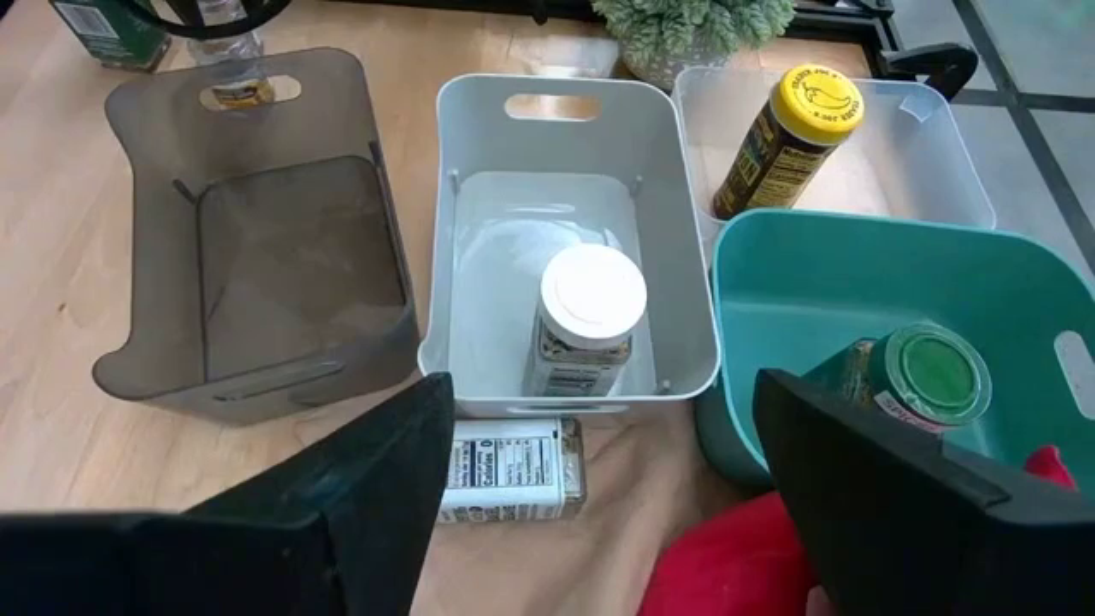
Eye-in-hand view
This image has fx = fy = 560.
* **the yellow-lidded jar seen at (787, 139) measured length:** 11.2 centimeters
* **object width the yellow-lidded jar seen at (787, 139):** 4.7 centimeters
* **far object the white-lidded jar seen at (589, 320) vs the yellow-lidded jar seen at (787, 139):** The yellow-lidded jar
* **the teal bin/the green-lidded jar seen at (926, 380) farther from lens:** The teal bin
